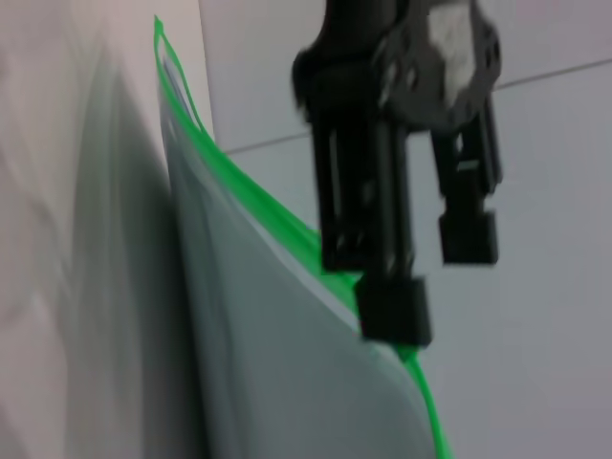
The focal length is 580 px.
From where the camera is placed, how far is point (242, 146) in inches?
21.68

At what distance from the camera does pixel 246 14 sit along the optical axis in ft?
2.046

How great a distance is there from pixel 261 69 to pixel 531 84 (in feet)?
0.850

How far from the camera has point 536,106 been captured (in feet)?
1.686

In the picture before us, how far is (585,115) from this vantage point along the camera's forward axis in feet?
1.643

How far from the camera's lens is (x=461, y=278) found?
45.5 cm

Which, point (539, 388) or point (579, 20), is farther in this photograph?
point (579, 20)

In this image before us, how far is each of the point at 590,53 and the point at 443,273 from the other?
0.824 ft

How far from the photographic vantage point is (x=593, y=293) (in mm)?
433

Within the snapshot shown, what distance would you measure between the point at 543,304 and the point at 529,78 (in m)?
0.214

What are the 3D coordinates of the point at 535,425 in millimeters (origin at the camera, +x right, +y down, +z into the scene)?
(152, 132, 398)

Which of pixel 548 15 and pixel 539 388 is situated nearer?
pixel 539 388

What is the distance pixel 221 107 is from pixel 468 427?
0.369 metres

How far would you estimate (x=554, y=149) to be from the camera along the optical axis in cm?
49.3

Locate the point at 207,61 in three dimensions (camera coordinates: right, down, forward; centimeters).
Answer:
(-10.9, -17.5, 60.3)

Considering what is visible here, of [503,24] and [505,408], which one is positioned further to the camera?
[503,24]

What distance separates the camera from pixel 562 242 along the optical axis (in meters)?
0.455

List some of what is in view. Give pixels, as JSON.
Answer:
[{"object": "bag", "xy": [268, 373]}, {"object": "zipper", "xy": [258, 207]}]
